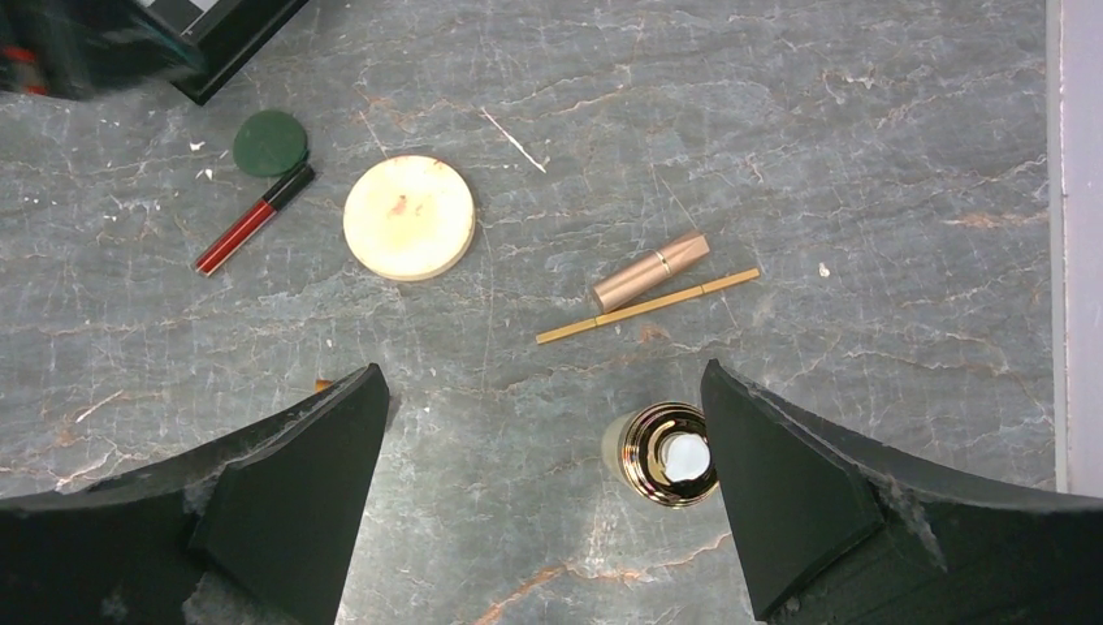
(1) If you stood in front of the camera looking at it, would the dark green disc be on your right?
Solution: Yes.
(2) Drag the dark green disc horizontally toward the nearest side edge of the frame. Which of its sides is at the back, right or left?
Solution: Right.
